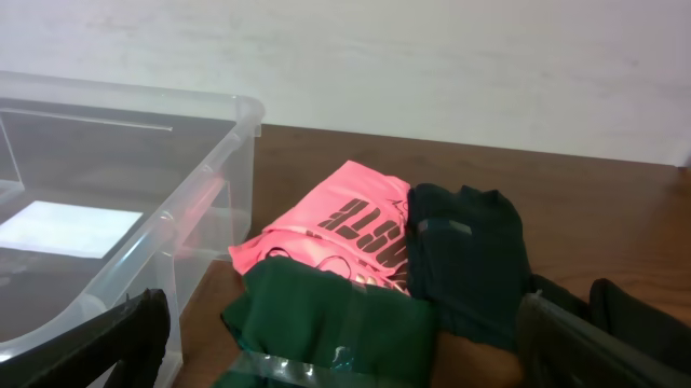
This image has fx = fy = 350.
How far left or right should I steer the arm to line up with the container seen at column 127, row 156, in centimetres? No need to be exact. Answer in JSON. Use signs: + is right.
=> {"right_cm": -25}
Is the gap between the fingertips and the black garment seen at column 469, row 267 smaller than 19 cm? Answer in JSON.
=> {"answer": false}
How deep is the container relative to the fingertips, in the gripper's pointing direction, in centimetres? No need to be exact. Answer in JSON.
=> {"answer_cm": 31}
